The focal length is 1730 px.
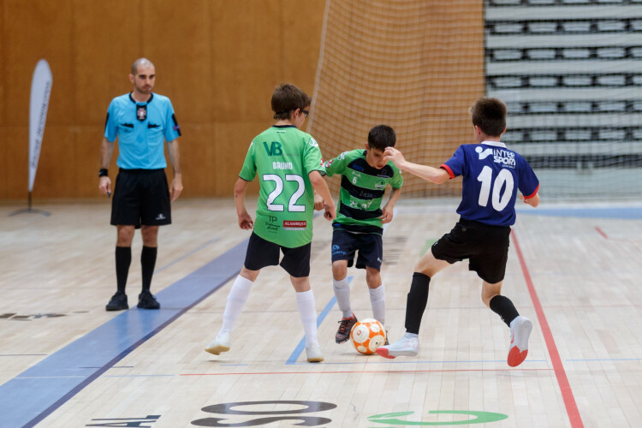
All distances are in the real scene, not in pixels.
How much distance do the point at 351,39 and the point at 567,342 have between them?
70.3 ft

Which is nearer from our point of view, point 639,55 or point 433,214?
point 433,214

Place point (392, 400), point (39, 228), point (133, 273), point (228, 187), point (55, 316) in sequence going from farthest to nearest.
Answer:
point (228, 187) → point (39, 228) → point (133, 273) → point (55, 316) → point (392, 400)

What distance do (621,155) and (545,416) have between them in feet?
81.5

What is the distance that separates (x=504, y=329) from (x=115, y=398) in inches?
136

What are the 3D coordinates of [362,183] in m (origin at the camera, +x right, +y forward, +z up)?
(0.24, 9.96, 0.17)

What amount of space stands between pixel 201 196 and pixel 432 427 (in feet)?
80.2

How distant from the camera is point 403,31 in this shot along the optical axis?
102 ft

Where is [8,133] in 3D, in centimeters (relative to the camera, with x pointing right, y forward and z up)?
(-558, 3092, 143)

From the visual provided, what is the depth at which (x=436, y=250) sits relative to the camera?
27.7ft

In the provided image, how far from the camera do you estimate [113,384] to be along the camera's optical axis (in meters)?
8.26

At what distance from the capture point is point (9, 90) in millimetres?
30984

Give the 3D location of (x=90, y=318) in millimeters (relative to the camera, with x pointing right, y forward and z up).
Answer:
(-1569, 11789, -707)

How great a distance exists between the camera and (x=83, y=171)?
1220 inches

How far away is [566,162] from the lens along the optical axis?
31531 millimetres

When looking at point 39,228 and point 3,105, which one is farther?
point 3,105

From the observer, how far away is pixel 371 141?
946 cm

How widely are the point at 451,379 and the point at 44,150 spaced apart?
77.2ft

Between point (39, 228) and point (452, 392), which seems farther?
point (39, 228)

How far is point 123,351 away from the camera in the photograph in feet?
31.9

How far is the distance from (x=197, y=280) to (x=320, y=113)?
51.8 feet

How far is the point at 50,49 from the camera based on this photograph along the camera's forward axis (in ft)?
101

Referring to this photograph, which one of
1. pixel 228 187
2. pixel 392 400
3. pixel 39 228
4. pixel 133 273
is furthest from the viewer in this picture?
pixel 228 187
